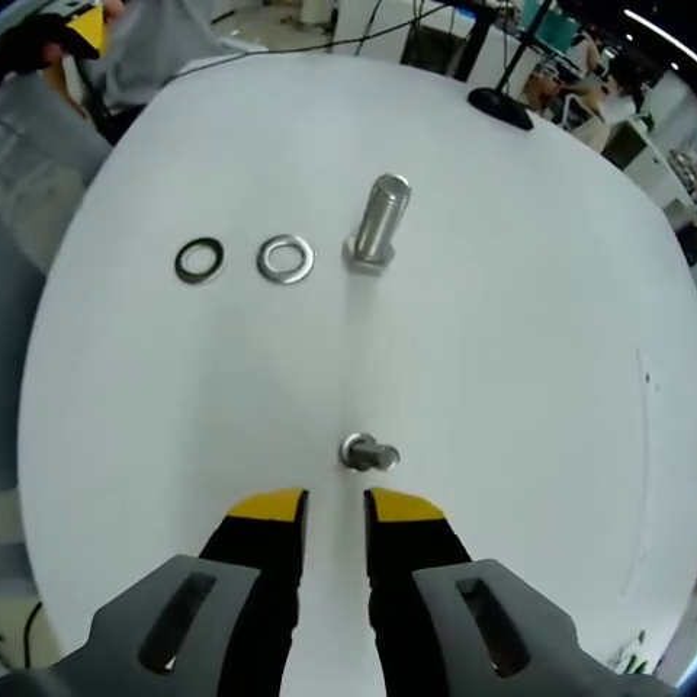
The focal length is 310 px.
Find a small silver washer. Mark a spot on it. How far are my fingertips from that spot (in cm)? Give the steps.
Where the fingertips would meet: at (334, 495), depth ≈ 12.5 cm
Small silver washer: at (291, 276), depth ≈ 18.1 cm
Ahead = object depth - fingertip depth = 18.1 - 12.5 = 5.6 cm
Right of the fingertips ≈ -2.5 cm
Down from the fingertips ≈ -10.9 cm
Total distance = sqrt(ahead^2 + right^2 + down^2) = sqrt(5.6^2 + (-2.5)^2 + (-10.9)^2) = 12.5 cm
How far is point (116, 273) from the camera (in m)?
0.17
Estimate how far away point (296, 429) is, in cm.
16.0
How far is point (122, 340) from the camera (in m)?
0.16
